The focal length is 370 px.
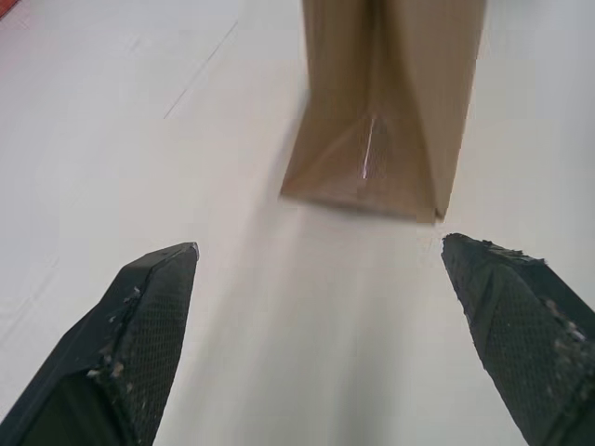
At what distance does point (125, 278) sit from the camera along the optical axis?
0.072m

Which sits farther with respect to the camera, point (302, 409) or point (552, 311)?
point (302, 409)

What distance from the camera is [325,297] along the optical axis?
208mm

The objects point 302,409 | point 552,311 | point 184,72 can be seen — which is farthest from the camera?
point 184,72

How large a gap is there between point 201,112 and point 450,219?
21.6 cm

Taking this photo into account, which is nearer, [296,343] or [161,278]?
[161,278]

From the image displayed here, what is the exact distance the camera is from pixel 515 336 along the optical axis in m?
0.072

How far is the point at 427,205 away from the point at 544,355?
17.2cm

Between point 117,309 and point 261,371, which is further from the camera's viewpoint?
point 261,371

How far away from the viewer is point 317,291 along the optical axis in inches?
8.26

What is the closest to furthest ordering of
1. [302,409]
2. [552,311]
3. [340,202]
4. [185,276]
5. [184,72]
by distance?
[552,311], [185,276], [302,409], [340,202], [184,72]

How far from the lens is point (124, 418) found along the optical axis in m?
0.061

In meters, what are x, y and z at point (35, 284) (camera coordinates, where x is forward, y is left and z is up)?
(0.249, 0.181, -0.041)

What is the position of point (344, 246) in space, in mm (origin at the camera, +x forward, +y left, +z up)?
(225, -28, -13)

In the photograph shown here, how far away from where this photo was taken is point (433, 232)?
0.720 feet

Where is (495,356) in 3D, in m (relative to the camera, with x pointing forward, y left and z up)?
(0.079, -0.043, -0.029)

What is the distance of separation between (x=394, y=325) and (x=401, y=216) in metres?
0.070

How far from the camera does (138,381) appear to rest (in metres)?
0.065

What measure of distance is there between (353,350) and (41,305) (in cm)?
20.6

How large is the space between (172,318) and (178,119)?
265 mm

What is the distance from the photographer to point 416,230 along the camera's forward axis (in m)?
0.222

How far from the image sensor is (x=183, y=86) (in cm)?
32.9

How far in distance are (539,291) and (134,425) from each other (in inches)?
3.02
